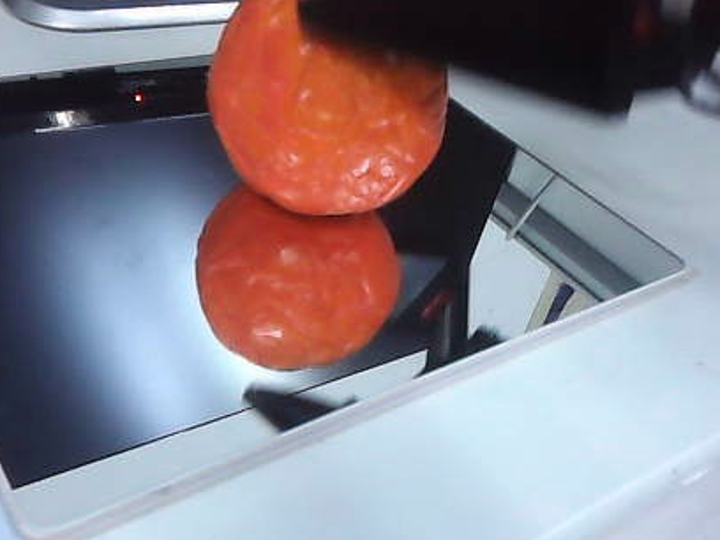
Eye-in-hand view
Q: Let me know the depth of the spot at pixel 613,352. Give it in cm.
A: 25.1
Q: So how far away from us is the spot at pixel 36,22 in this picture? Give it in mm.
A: 364
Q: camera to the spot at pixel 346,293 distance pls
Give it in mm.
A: 244
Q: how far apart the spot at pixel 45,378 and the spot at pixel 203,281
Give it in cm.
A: 5.7
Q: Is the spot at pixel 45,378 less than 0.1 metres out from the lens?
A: No
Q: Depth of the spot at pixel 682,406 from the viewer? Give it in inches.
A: 9.3
